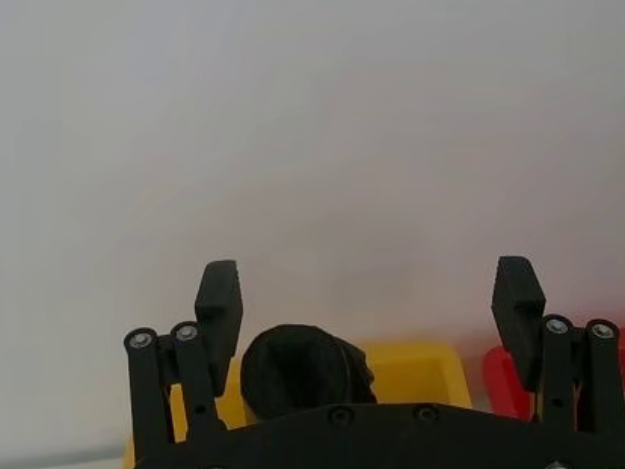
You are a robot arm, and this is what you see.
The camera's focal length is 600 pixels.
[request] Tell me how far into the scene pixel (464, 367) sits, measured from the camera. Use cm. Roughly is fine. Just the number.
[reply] 37
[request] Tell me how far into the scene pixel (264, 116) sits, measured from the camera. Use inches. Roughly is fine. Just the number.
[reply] 10
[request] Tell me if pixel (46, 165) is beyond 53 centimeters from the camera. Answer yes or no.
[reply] No.
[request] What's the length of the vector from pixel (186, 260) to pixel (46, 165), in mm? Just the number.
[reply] 80
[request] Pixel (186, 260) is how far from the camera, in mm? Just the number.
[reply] 310
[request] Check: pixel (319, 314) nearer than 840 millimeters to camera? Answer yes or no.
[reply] Yes.
